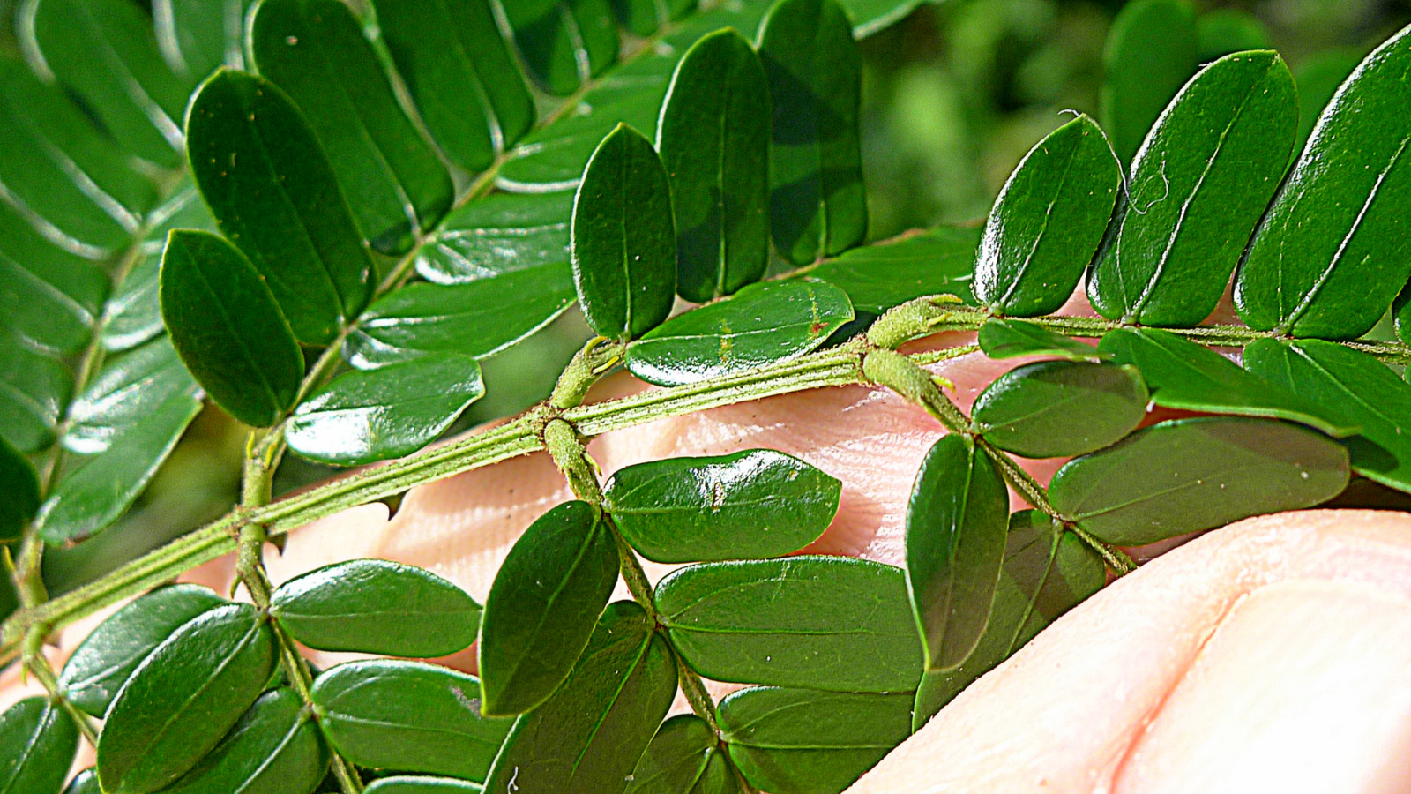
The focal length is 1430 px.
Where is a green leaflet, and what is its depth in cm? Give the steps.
Pixel: (1198, 476)
Endpoints: (1051, 499), (1345, 457)
Size in the image = √((1345 - 1051)² + (499 - 457)²) = 297 px
Real size ≈ 1.8 cm
Distance = focal length · real size / size in the image = 1430 · 1.8 / 297 = 8.7 cm
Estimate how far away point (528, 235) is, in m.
0.113
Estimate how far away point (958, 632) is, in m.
0.079
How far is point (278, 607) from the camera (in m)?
0.097
